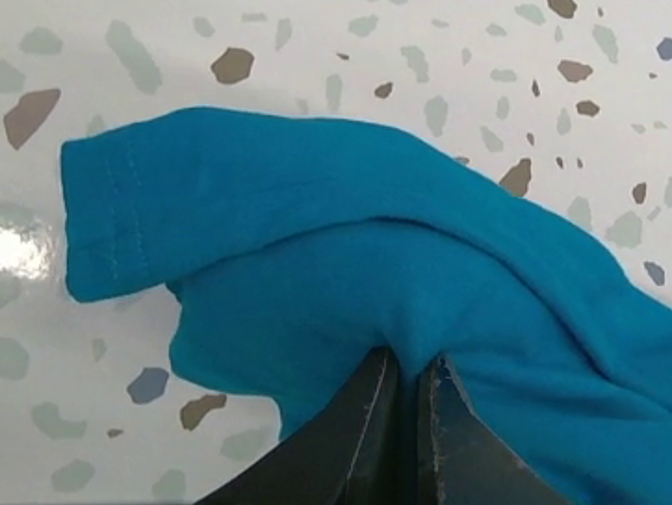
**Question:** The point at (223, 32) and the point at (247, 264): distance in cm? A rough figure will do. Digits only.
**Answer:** 18

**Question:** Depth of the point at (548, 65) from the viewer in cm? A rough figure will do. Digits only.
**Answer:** 36

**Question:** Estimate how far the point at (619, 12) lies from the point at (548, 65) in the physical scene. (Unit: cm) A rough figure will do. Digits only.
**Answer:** 6

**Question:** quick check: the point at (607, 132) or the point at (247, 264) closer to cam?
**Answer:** point at (247, 264)

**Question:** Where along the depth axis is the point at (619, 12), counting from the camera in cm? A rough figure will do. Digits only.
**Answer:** 37

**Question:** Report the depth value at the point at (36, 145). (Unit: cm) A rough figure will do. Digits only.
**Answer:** 29

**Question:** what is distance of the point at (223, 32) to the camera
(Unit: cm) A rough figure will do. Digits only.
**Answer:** 32

